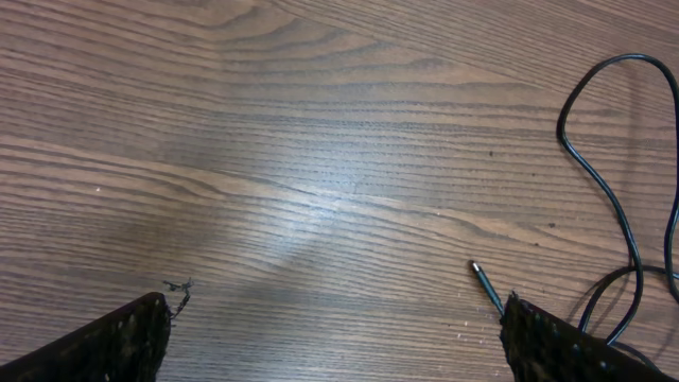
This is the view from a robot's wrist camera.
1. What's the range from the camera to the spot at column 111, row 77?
21.6 cm.
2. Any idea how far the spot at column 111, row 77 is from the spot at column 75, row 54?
2.4 cm.
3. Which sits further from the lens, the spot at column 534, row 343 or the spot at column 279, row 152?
The spot at column 279, row 152.
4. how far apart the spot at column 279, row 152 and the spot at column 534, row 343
19.2 cm.
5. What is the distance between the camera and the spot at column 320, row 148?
24.6 cm.
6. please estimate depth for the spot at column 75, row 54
21.2 cm.
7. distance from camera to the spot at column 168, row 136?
22.2 cm.
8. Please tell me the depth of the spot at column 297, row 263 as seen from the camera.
23.6 cm.
